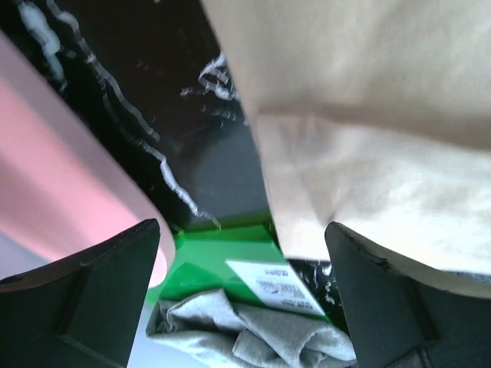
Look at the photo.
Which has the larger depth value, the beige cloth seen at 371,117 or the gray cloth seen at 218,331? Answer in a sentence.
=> Of the beige cloth seen at 371,117 and the gray cloth seen at 218,331, the more distant from the viewpoint is the gray cloth.
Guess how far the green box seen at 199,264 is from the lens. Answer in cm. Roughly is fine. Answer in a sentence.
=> The camera depth at the green box seen at 199,264 is 25 centimetres.
